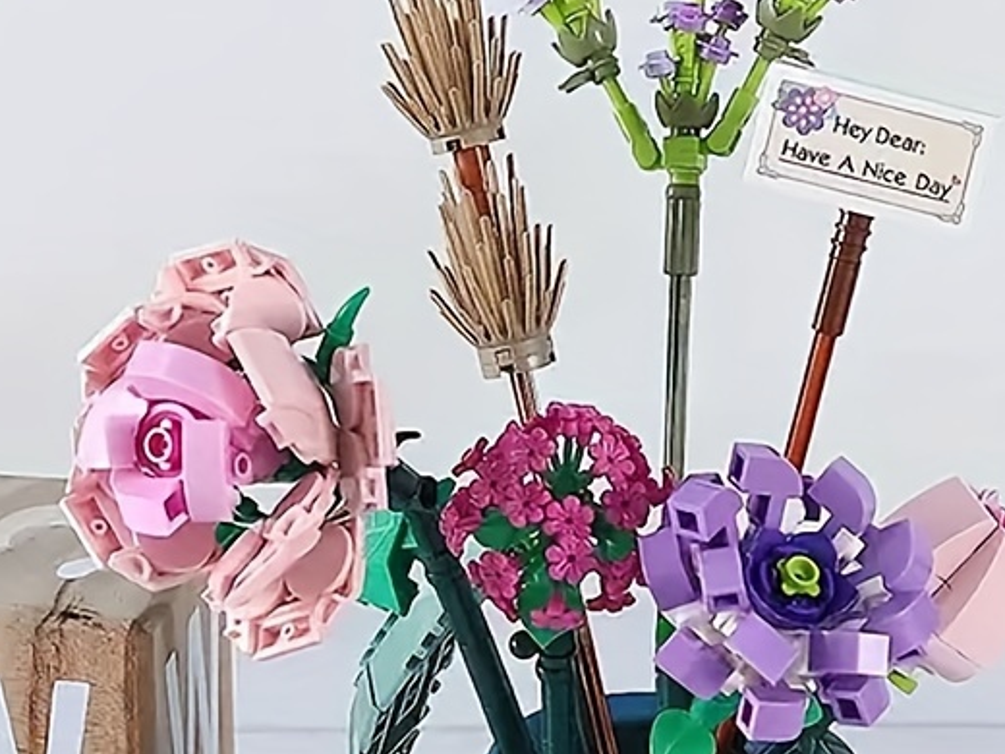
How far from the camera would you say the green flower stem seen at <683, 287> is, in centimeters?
Maybe 77.6 centimeters.
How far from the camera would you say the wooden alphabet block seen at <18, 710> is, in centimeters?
Maybe 85.8 centimeters.
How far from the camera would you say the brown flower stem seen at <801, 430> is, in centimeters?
Maybe 77.6 centimeters.
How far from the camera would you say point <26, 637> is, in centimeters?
Maybe 85.5 centimeters.
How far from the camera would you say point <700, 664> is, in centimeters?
Maybe 72.7 centimeters.
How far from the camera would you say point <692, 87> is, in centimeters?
Maybe 75.9 centimeters.
